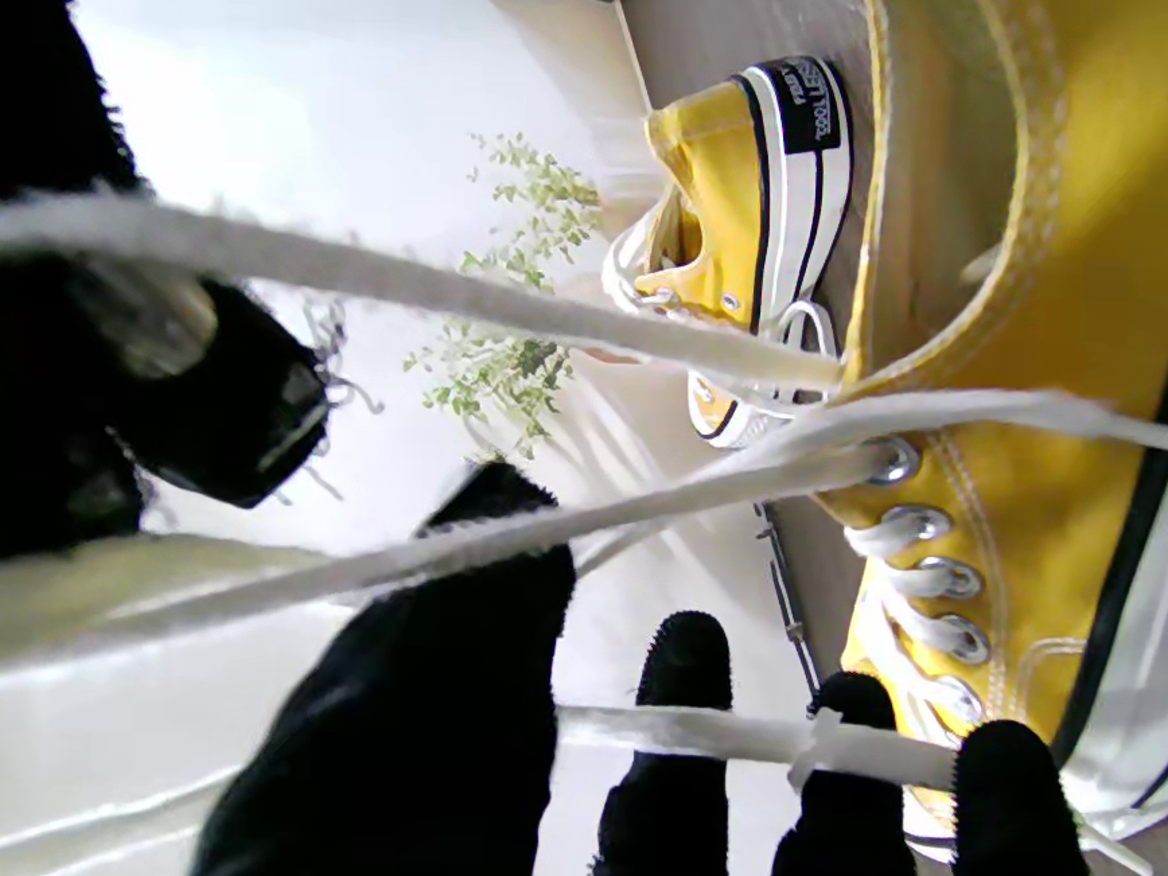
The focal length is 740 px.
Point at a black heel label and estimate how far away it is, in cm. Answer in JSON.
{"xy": [795, 96], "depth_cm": 23.3}
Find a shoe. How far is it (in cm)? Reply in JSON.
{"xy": [717, 260], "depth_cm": 26.8}
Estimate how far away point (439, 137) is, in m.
0.56
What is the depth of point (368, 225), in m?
0.52
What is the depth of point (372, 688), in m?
0.06
